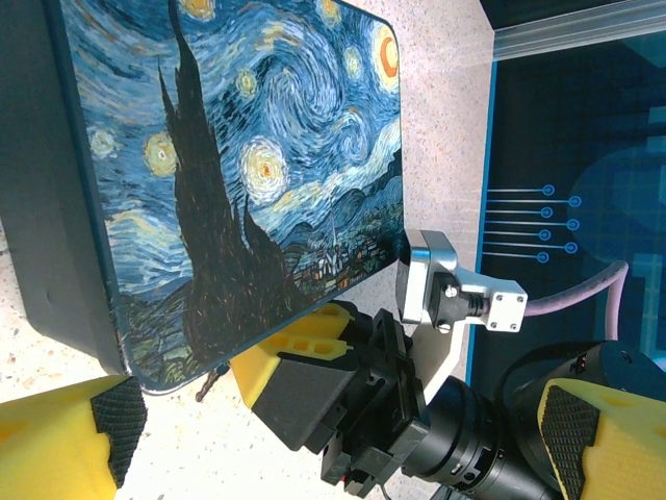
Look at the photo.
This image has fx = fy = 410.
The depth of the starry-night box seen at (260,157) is 5.6 inches.
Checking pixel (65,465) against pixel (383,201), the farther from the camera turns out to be pixel (383,201).
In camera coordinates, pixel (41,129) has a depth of 4.1 inches.
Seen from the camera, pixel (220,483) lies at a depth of 9.2 inches.
